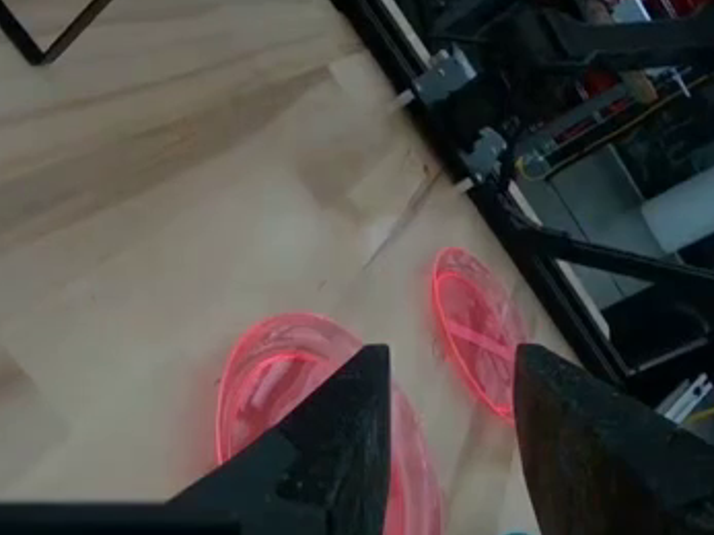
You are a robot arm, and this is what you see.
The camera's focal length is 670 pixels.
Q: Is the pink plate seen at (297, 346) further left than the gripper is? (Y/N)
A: Y
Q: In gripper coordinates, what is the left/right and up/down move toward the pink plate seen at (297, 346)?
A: 2.6 in to the left; 4.3 in down
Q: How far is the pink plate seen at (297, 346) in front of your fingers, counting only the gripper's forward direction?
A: ~8.9 in
